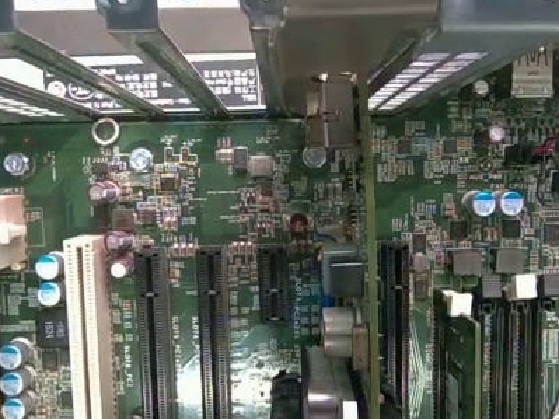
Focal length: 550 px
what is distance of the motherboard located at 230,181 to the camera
~18.8 cm
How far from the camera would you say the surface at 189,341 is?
~19.0 cm
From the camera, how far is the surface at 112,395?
~18.9 cm
